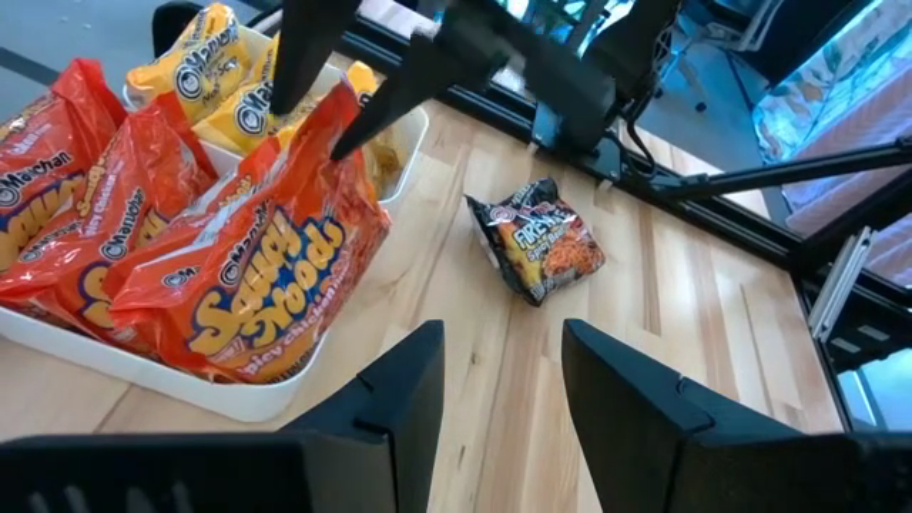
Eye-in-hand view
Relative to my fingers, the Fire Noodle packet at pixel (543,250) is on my right.
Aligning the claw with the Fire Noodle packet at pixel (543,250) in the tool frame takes 6.5 centimeters to the right and 8.1 centimeters down.
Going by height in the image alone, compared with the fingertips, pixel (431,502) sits lower.
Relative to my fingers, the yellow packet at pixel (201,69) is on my left.
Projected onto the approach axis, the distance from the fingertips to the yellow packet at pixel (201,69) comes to 24.0 centimeters.
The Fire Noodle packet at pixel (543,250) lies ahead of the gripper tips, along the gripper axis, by 31.0 centimeters.
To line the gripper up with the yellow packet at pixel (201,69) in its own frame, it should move 18.8 centimeters to the left and 7.2 centimeters up.
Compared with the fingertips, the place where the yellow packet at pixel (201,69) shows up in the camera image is higher.
